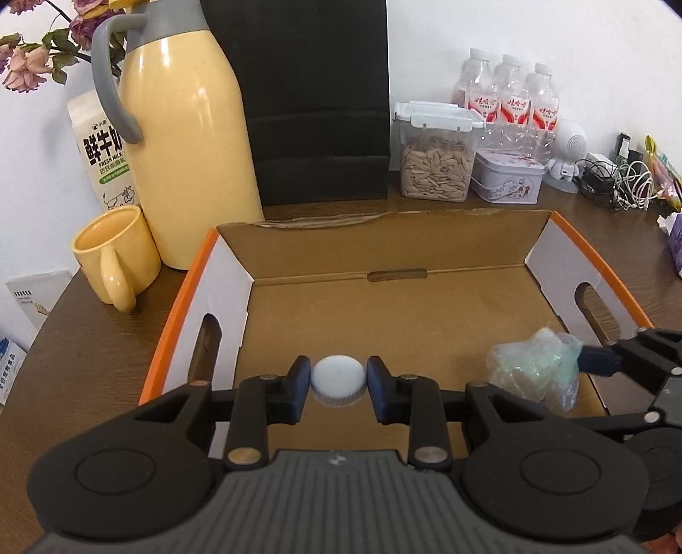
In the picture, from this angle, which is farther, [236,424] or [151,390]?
[151,390]

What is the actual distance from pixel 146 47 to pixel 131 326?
0.893ft

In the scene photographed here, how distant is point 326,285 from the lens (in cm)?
29.7

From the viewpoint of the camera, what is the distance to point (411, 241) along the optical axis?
28.3 centimetres

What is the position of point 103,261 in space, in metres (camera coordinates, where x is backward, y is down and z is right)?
(-0.242, -0.022, -0.224)

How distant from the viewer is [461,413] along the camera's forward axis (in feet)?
0.309

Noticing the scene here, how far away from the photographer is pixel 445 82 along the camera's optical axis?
1.381 ft

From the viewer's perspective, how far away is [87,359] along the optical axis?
238mm

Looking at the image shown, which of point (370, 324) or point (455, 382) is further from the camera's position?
point (370, 324)

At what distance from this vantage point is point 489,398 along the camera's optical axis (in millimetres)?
87

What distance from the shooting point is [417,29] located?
36.2 cm

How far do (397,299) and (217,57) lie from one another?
293 mm

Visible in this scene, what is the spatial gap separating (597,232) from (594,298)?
0.833 ft

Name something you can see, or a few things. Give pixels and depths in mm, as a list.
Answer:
- yellow thermos jug [192,141]: 250 mm
- milk carton [100,149]: 298 mm
- small white round-capped container [339,374]: 135 mm
- open cardboard box [426,307]: 272 mm
- yellow mug [114,256]: 250 mm
- black bag [315,102]: 352 mm

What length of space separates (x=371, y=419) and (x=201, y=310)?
0.139 metres

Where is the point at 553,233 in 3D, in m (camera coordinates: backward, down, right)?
(-0.259, -0.051, 0.211)

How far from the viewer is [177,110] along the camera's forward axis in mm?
225
